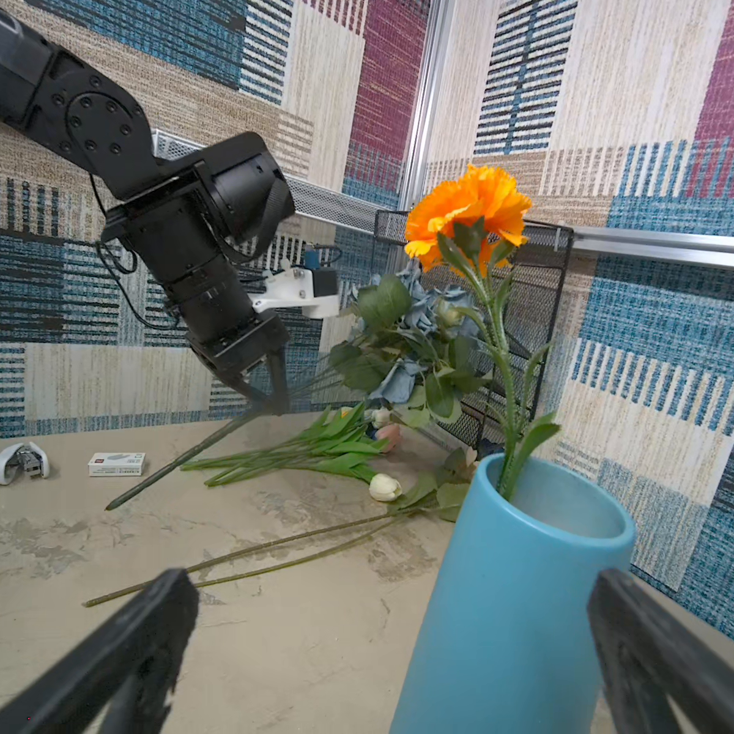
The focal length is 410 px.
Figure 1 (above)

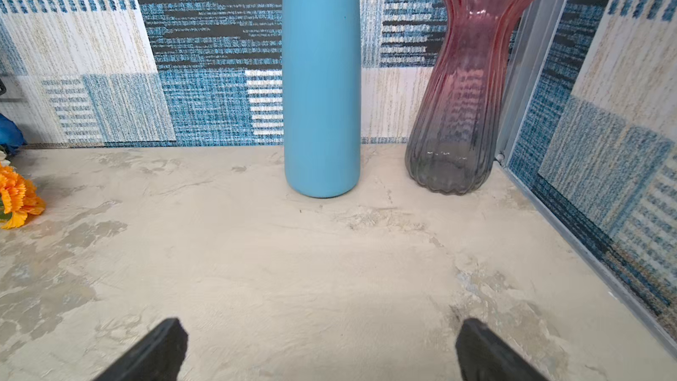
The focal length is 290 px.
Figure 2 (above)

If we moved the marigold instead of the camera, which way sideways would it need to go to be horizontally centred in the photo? Right
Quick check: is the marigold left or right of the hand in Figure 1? Right
